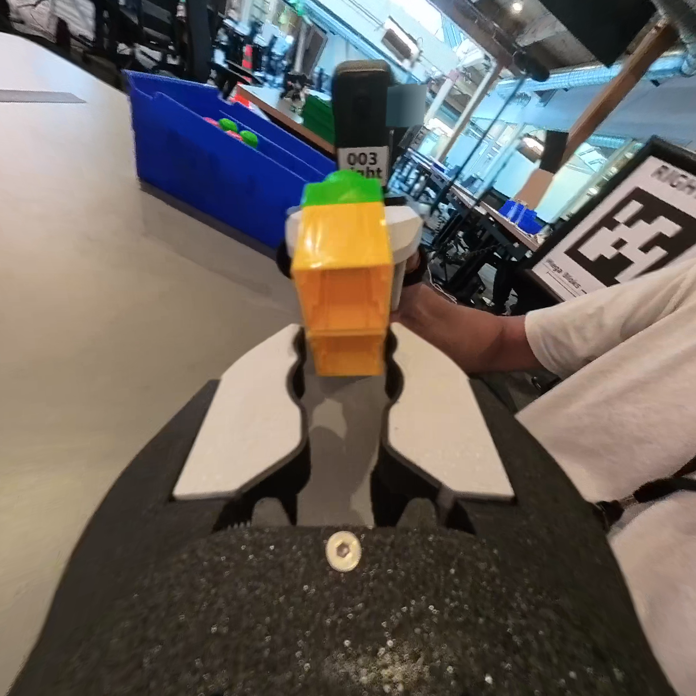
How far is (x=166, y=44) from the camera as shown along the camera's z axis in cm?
269.7

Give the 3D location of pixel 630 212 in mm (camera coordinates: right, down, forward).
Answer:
(544, -261, 563)

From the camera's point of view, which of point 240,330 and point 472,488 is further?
point 240,330

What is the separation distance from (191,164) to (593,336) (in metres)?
0.539

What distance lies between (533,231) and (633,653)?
3.055 meters

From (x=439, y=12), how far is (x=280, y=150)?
6865 mm

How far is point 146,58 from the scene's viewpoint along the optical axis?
3252mm

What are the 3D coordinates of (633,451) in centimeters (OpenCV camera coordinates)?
(29.8, 10.8, 30.5)

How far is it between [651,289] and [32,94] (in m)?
0.814

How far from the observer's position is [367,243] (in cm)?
9.4

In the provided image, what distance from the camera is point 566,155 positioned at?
3441 mm

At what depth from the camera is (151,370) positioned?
0.668 feet

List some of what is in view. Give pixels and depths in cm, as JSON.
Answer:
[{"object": "yellow block", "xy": [340, 286], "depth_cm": 9.5}, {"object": "grey table", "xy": [94, 301], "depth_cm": 21.9}, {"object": "green block", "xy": [342, 192], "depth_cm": 11.2}, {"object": "blue bin", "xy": [211, 177], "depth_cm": 35.0}]

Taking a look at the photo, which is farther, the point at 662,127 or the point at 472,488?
the point at 662,127

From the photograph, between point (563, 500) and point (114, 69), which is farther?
point (114, 69)

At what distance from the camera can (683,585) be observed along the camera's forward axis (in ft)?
0.781

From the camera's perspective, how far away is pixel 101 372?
0.613 feet

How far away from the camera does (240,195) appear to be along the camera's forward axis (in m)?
0.361
